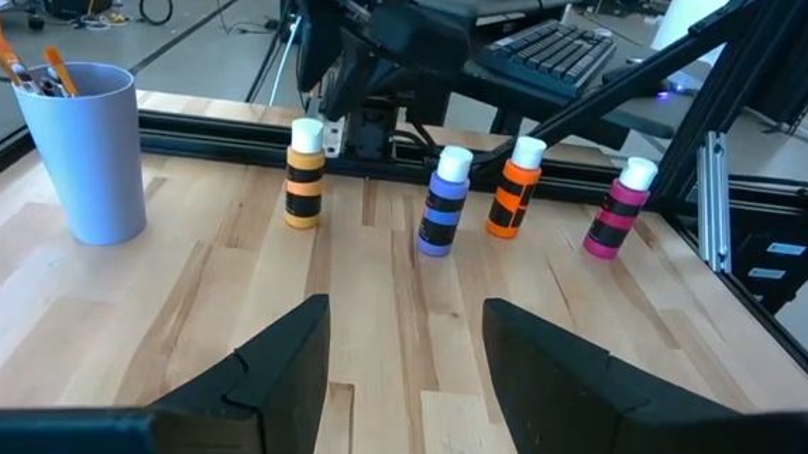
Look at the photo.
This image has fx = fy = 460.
### Would the purple bottle at [449, 188] go between two walls 15 mm apart? Answer yes or no.
no

### how long the purple bottle at [449, 188] in real life
A rough figure will do.
101 mm

### The purple bottle at [449, 188] is how far from the camera? A rough figure will do.
386 mm

